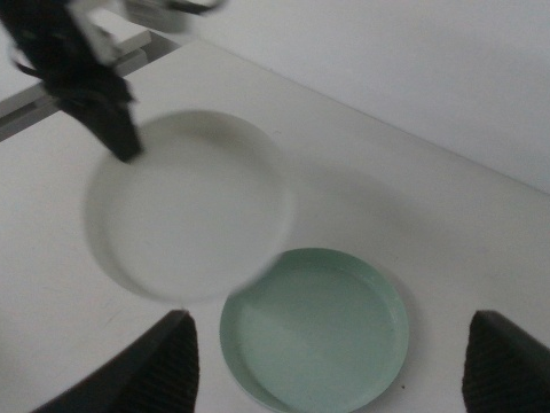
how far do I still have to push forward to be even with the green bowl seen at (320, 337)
Approximately 0.329m
